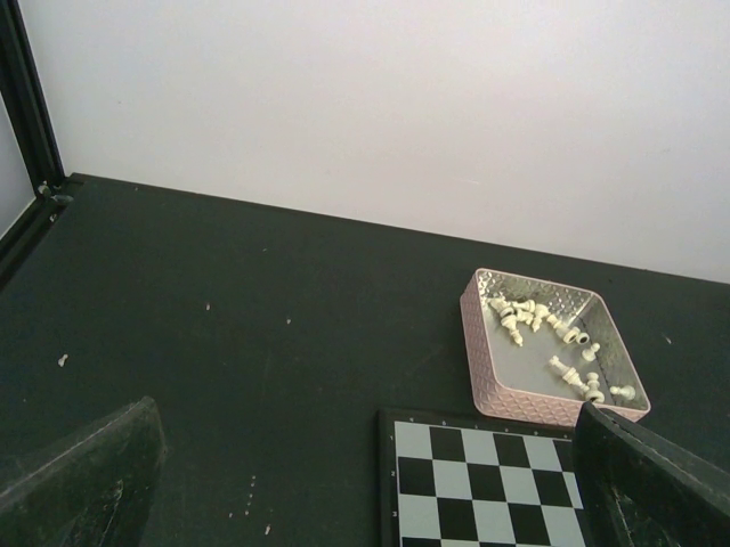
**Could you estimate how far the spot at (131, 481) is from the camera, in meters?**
~0.084 meters

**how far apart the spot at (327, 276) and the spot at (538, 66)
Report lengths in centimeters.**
~35.3 centimeters

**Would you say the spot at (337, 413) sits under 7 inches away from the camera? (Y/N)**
N

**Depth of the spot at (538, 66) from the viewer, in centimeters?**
~52.1 centimeters

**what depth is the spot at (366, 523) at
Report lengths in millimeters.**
~353 millimeters

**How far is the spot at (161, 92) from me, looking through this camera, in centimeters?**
~52.7 centimeters

